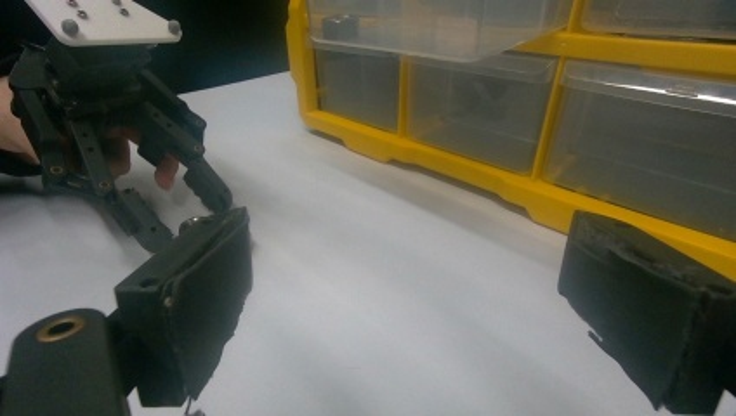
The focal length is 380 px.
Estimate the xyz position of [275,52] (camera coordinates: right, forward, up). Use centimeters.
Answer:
(-15.9, 64.7, 26.7)

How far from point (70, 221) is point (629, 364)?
35.1 cm

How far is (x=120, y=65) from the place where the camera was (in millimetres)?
224

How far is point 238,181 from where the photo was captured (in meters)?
0.331

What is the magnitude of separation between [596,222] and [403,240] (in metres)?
0.172

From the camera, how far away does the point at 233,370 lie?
172 mm

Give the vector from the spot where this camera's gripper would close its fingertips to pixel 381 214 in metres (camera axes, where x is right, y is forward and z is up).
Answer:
(0.001, 0.166, 0.002)

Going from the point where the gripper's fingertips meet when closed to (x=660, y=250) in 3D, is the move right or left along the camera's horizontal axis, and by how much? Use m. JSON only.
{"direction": "right", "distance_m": 0.047}

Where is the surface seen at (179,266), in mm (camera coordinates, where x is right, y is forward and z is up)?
(-32, 65, -10)

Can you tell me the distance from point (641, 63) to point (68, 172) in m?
0.314

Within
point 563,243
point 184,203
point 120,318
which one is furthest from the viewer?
point 184,203

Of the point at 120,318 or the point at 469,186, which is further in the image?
the point at 469,186

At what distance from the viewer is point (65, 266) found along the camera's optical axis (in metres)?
0.241

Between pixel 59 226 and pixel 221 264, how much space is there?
0.940ft

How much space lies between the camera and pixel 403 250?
0.241 metres

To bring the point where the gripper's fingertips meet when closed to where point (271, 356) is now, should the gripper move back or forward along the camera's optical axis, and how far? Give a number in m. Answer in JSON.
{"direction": "forward", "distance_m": 0.065}

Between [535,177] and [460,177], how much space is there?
58 mm

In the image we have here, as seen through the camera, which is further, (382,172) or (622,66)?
(382,172)

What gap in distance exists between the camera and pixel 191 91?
58.8 cm

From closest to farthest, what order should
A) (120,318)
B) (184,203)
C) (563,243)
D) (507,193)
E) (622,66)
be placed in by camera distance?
(120,318), (622,66), (563,243), (507,193), (184,203)

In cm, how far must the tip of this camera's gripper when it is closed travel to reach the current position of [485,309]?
11.0

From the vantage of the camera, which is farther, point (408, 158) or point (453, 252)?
point (408, 158)

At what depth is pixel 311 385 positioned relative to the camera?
164mm

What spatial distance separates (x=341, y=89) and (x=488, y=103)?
158 mm

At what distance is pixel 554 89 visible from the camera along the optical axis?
22.7cm

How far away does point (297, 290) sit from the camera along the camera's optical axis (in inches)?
8.43

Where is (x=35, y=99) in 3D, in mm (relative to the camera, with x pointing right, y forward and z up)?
(-186, 210, 61)
